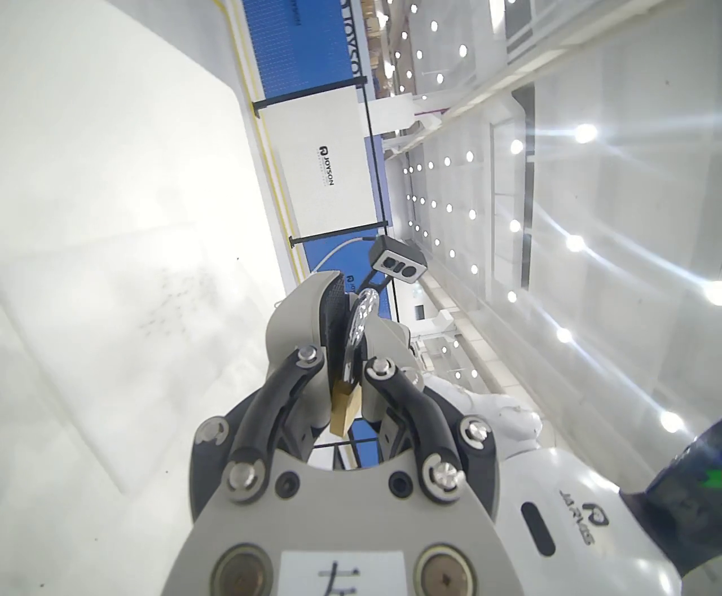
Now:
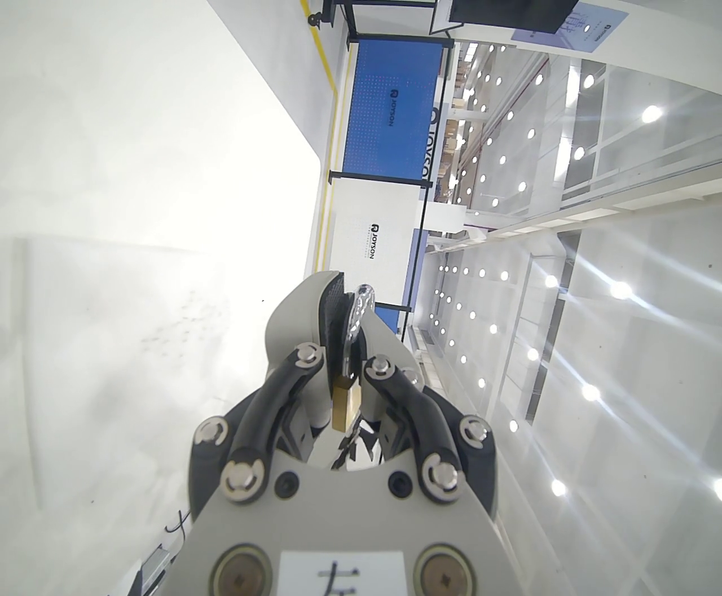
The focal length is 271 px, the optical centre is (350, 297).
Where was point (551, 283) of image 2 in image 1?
[517, 148]
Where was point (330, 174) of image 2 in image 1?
[254, 106]
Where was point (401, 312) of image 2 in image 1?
[380, 229]
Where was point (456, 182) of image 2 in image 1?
[392, 68]
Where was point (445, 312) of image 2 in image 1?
[423, 214]
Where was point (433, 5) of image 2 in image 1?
out of view
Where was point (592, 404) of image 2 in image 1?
[579, 255]
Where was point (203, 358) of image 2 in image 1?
[205, 327]
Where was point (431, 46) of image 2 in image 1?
out of view
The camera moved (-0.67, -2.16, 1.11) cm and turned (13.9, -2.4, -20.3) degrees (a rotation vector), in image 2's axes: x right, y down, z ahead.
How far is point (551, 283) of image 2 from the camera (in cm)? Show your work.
Same point in image 1: (517, 148)
Lens distortion: small
Without the rotation = (517, 148) rotated by (-13.9, 2.4, 20.3) degrees = (549, 284)
Disparity in x = 549 − 551 = -2 px, too small to triangulate
Depth by eye ≈ 452.0 cm
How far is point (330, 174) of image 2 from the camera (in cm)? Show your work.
Same point in image 1: (254, 106)
Lens distortion: small
Without the rotation = (254, 106) rotated by (-13.9, 2.4, 20.3) degrees = (329, 176)
Disparity in y = 176 − 174 = 2 px, too small to triangulate
Depth by eye ≈ 310.8 cm
